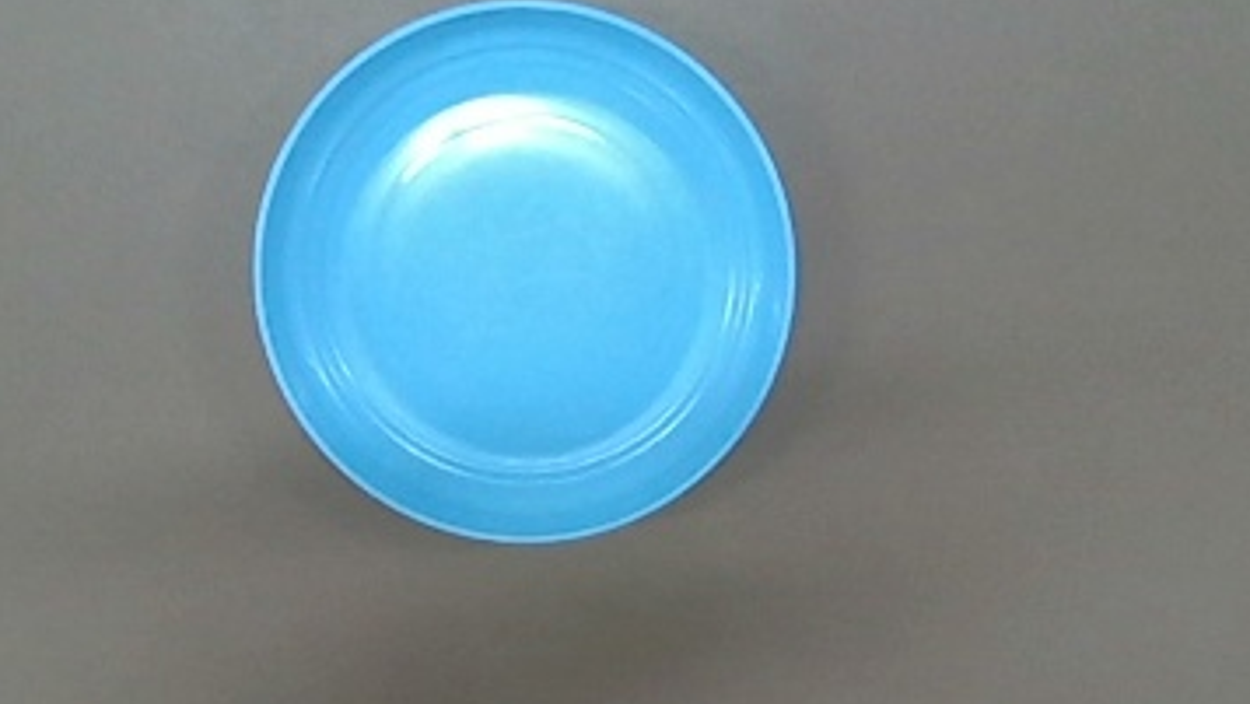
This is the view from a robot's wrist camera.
<question>Looking at the blue plate, how wide is it?</question>
<answer>7.7 inches.</answer>
<question>What's the camera's distance to the blue plate?</question>
<answer>20.1 inches.</answer>
